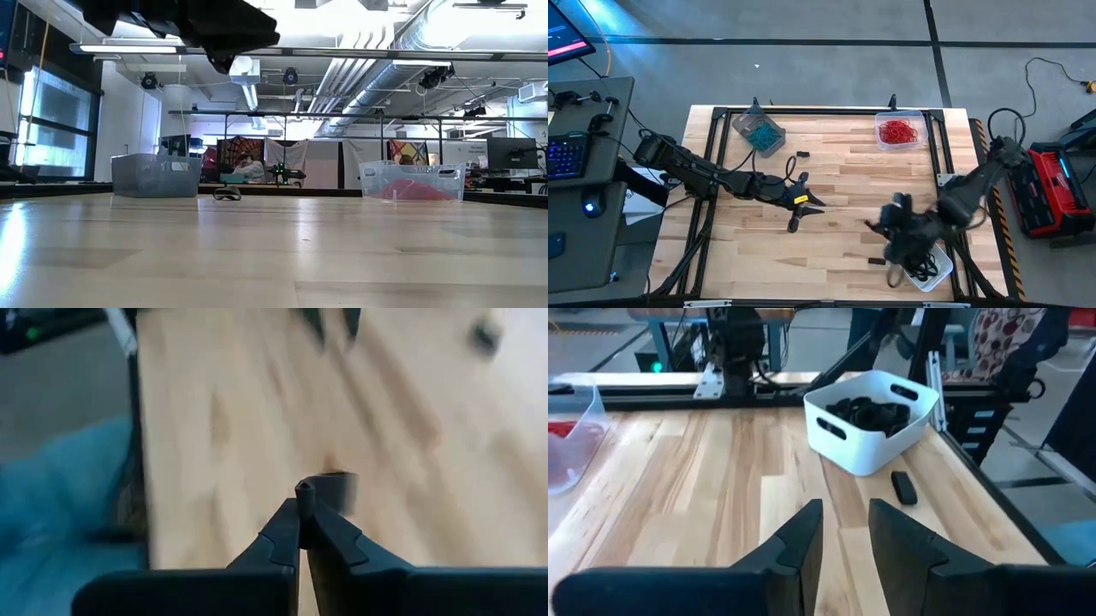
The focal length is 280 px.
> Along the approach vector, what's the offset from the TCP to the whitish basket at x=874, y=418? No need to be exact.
331 mm in the pointing direction.
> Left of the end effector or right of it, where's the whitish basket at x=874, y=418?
It's right for the whitish basket at x=874, y=418.
